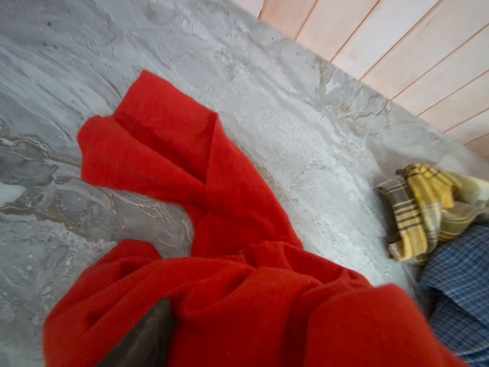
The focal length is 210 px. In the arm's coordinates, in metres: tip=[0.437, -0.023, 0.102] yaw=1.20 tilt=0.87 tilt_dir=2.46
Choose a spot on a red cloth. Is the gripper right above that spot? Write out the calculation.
Red cloth: pixel (333, 319)
Where the gripper would land: (210, 290)
Gap right in the image ≈ 0.016 m
Gap up in the image ≈ 0.001 m
Image right, in the arm's axes = (cos(yaw), sin(yaw)) = (cos(1.20), sin(1.20)) = (0.362, 0.932)
Image up, in the arm's axes = (-sin(yaw), cos(yaw)) = (-0.932, 0.362)
Move = gap right × image right + gap up × image up = 0.016 × (0.362, 0.932) + 0.001 × (-0.932, 0.362) = (0.005, 0.015) m
Goal = tip + move = (0.437, -0.023) + (0.005, 0.015) = (0.442, -0.008) m
Length of the move = √(0.005² + 0.015²) = 0.016 m
Lined up (within 0.02 m)? 0.016 < 0.02, so yes
